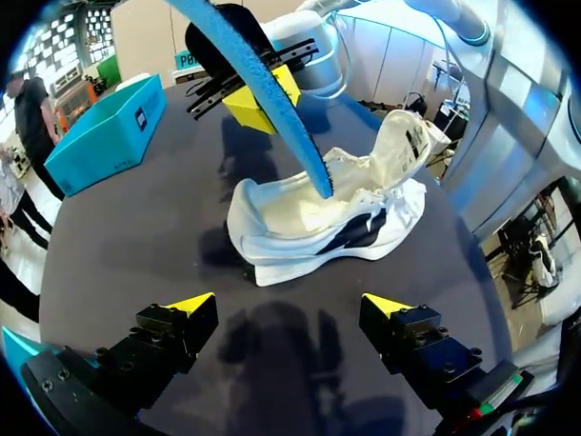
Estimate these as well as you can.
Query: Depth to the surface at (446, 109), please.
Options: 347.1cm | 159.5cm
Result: 159.5cm
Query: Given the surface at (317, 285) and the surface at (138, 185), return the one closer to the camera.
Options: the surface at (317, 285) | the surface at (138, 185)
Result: the surface at (317, 285)
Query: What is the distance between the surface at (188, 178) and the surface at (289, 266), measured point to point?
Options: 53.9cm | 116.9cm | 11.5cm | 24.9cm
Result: 24.9cm
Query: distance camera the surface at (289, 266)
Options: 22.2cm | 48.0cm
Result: 22.2cm
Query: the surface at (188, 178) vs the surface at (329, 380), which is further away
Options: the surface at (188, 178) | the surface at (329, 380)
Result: the surface at (188, 178)
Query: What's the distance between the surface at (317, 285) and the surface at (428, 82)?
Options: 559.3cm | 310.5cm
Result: 310.5cm
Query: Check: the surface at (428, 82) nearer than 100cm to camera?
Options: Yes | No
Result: No
